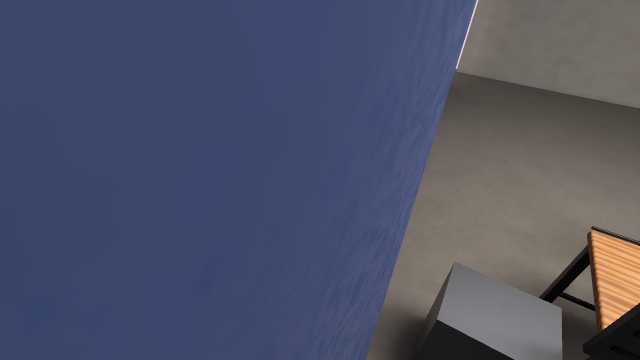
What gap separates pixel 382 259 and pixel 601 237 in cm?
229.3

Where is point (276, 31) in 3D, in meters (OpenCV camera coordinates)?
(-0.016, -0.056, 0.113)

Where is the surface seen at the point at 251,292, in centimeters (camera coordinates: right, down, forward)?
(-3.9, 6.3, 17.0)

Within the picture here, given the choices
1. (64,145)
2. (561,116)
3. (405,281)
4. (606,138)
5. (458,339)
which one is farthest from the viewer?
(561,116)

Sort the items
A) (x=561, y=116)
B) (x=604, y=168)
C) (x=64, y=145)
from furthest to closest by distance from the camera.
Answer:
(x=561, y=116), (x=604, y=168), (x=64, y=145)

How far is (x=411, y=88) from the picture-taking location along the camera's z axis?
0.331 m

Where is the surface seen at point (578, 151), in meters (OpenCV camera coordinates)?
(3.833, -0.423, 4.489)

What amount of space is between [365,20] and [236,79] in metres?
0.106

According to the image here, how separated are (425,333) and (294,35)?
226.0cm

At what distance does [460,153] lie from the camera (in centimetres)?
436.7

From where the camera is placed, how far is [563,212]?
11.414ft

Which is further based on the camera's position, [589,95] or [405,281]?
[589,95]

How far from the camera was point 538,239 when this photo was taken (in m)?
3.157

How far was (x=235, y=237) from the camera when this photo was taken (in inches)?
5.41

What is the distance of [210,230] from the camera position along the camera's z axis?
12.0 cm

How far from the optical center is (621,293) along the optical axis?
174.1cm

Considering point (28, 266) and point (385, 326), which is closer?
point (28, 266)

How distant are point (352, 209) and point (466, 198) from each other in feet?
12.307

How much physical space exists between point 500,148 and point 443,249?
2370mm

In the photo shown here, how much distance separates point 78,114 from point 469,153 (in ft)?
15.931

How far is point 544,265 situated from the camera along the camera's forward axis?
2.908m

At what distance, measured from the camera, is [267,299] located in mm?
193
